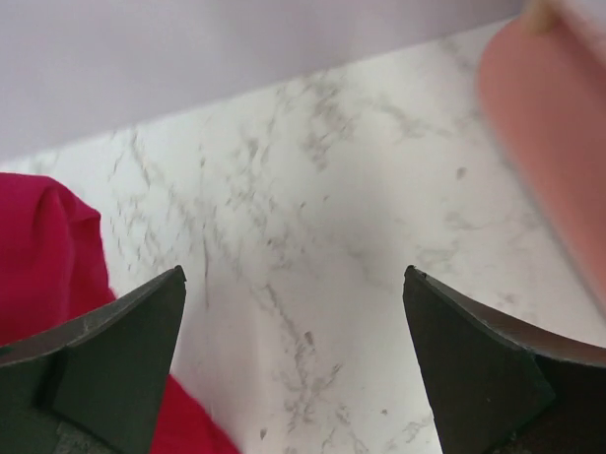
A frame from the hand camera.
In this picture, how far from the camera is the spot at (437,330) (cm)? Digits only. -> 11.3
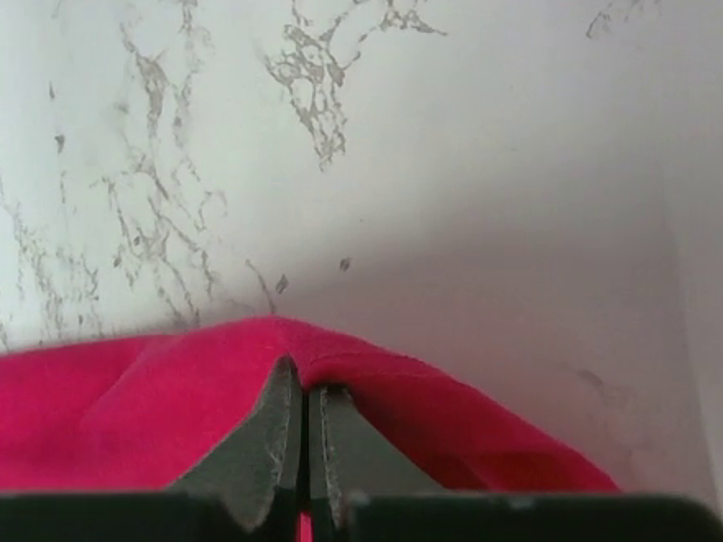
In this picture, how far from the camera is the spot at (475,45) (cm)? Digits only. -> 18.5
